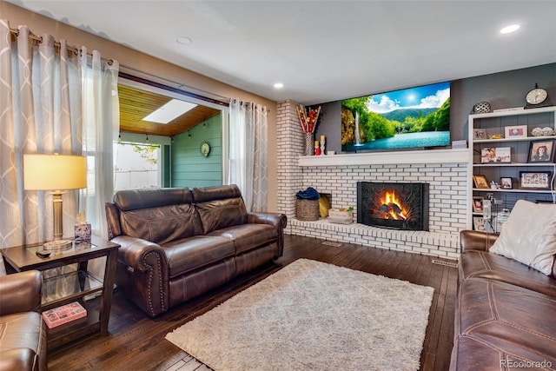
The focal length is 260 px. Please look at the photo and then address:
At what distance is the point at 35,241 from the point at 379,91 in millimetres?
4480

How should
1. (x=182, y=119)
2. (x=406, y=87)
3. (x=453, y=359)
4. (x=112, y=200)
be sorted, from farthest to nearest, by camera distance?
(x=182, y=119), (x=406, y=87), (x=112, y=200), (x=453, y=359)

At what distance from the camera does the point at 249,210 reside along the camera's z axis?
13.5 feet

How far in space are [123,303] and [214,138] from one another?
3.68m

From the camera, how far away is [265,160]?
173 inches

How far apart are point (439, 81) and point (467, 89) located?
1.24ft

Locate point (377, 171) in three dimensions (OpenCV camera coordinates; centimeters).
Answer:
(161, -22, 429)

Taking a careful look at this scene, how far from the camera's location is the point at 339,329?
187 cm

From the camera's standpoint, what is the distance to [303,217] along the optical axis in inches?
182

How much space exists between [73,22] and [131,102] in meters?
2.06

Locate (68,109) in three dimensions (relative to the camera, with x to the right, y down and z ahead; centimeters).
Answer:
(-172, -62, 217)

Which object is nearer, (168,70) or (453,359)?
(453,359)

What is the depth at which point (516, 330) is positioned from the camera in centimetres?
109

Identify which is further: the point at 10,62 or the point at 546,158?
the point at 546,158

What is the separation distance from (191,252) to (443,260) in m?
3.06

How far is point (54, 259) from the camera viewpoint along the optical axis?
1.62m

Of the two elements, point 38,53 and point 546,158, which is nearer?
point 38,53

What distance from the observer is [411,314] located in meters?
2.05

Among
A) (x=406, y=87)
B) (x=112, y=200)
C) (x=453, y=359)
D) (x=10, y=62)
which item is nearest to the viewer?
(x=453, y=359)

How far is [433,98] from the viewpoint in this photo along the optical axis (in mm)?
3713

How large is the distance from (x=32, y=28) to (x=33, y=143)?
94cm

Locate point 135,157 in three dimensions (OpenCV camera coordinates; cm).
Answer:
(-287, -56, 536)

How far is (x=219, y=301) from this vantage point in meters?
2.29
